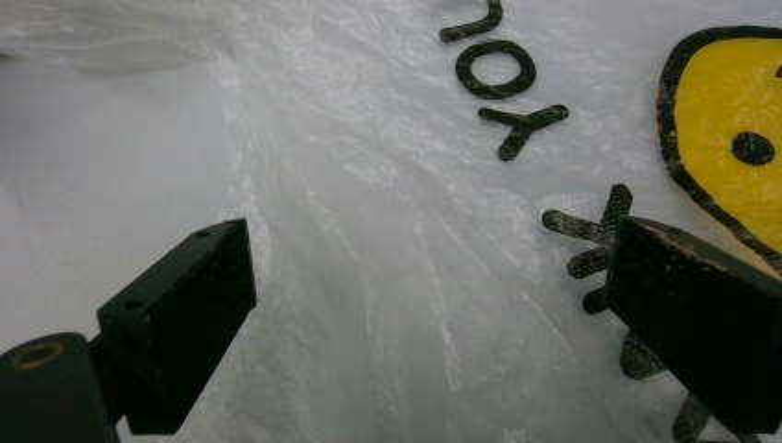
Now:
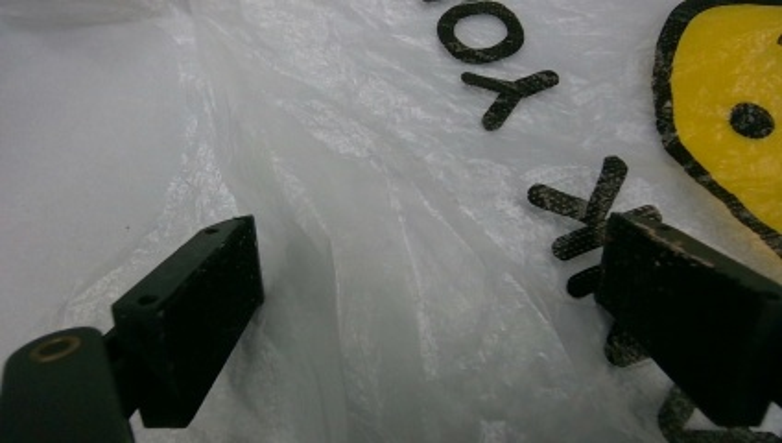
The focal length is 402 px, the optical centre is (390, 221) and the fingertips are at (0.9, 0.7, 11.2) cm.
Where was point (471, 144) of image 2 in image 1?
[488, 174]
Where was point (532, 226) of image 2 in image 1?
[546, 248]
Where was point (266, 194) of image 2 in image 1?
[300, 224]
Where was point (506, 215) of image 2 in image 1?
[522, 238]
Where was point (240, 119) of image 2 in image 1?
[280, 155]
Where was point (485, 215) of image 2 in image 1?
[503, 239]
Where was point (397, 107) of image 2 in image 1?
[420, 141]
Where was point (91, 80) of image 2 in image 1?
[146, 118]
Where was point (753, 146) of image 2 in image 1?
[755, 173]
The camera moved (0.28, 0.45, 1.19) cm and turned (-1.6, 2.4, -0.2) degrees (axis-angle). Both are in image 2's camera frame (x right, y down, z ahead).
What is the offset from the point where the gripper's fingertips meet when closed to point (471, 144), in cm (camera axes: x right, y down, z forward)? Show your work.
In image 1: (488, 174)
Lens distortion: small
Without the rotation = (488, 174) rotated by (1.6, -2.4, 0.2) degrees = (471, 163)
Parallax in y = 163 - 144 = 19 px
Pixels from centre = 163 - 221 = -58 px
Depth = (focal length * move down - pixels from centre * move ahead) / parallax = (402 * 0.45 - (-58) * 1.19) / 19 = (180.9 - (-69.02)) / 19 = 249.92 / 19 = 13.2 cm
Right of the camera = (x - centre x) * depth / focal length = (471 - 390) * 13.2 / 402 = 2.7 cm
Down from the camera = (y - centre y) * depth / focal length = (144 - 221) * 13.2 / 402 = -2.5 cm
Offset = (right, down, depth) - fingertips = (2.7, -2.5, 13.2) - (0.9, 0.7, 11.2) = (1.8, -3.2, 2.0) cm
Between the fingers? no
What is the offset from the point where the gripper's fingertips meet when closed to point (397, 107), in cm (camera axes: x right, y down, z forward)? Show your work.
In image 1: (420, 141)
Lens distortion: small
Without the rotation = (420, 141) rotated by (1.6, -2.4, 0.2) degrees = (404, 130)
Parallax in y = 130 - 107 = 23 px
Pixels from centre = 130 - 221 = -91 px
Depth = (focal length * move down - pixels from centre * move ahead) / parallax = (402 * 0.45 - (-91) * 1.19) / 23 = (180.9 - (-108.29)) / 23 = 289.19 / 23 = 12.6 cm
Right of the camera = (x - centre x) * depth / focal length = (397 - 390) * 12.6 / 402 = 0.2 cm
Down from the camera = (y - centre y) * depth / focal length = (107 - 221) * 12.6 / 402 = -3.6 cm
Offset = (right, down, depth) - fingertips = (0.2, -3.6, 12.6) - (0.9, 0.7, 11.2) = (-0.7, -4.3, 1.4) cm
Between the fingers? no
